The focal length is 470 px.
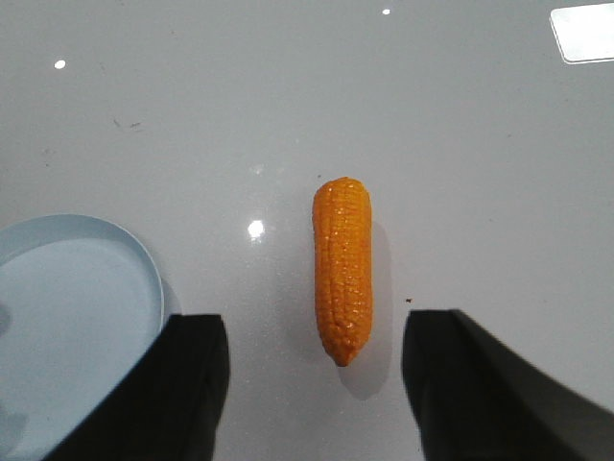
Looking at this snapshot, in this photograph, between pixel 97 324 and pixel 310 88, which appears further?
pixel 310 88

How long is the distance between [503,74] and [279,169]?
8.75 inches

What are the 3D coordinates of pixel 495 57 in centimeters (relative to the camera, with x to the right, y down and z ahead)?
(18.0, -15.2, 44.6)

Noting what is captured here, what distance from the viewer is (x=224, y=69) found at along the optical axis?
0.495m

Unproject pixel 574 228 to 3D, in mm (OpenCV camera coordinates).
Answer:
(200, 6, 352)

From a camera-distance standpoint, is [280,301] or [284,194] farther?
[284,194]

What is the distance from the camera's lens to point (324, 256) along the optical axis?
0.326 m

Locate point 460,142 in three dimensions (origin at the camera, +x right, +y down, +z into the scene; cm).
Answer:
(13.3, -6.5, 40.5)

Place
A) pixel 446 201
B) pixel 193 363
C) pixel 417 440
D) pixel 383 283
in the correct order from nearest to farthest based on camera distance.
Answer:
pixel 193 363
pixel 417 440
pixel 383 283
pixel 446 201

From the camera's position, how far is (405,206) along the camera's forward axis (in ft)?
1.256

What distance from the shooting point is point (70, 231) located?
41.5 centimetres

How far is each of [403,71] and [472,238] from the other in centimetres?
18.6

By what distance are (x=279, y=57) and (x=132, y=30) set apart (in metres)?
0.190

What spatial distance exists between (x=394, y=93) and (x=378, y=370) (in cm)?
25.3

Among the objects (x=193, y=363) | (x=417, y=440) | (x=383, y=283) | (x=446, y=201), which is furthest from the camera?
(x=446, y=201)

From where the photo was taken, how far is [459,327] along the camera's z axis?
0.337ft

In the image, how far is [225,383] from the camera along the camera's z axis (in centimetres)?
11.0

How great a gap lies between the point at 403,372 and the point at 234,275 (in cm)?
27.4

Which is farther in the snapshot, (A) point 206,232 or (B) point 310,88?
(B) point 310,88

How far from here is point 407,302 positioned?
0.344 meters

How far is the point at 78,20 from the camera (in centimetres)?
57.9

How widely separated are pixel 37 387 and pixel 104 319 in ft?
0.209

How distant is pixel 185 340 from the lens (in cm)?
10.1
